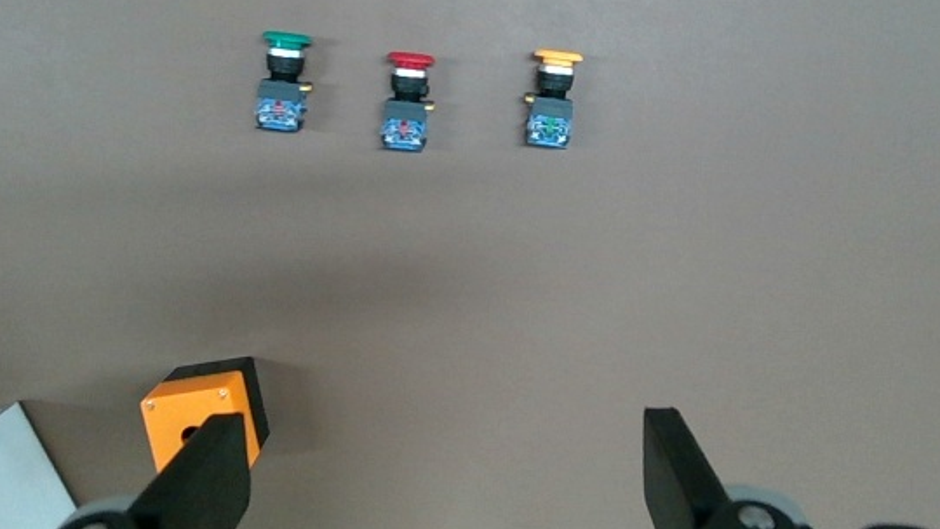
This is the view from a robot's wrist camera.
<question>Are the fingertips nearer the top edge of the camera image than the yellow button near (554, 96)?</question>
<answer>no</answer>
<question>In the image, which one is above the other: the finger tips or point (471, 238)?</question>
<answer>point (471, 238)</answer>
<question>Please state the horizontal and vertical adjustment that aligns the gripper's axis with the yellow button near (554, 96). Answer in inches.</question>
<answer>2.7 right, 3.1 up</answer>
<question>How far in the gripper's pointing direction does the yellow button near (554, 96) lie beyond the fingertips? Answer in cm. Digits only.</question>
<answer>40.1</answer>
